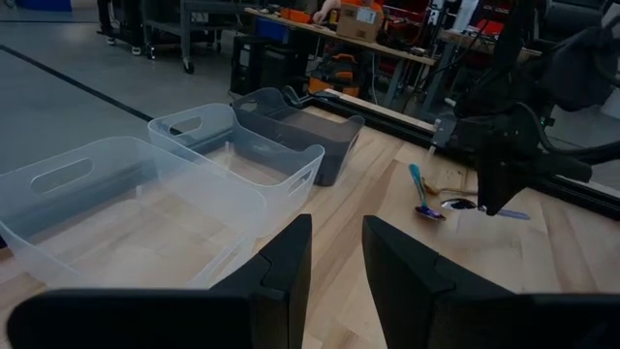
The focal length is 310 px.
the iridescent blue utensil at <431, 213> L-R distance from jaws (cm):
right: 16.4
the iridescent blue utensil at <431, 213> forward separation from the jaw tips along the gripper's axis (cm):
31.9
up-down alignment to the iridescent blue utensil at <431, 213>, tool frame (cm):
down: 15.2
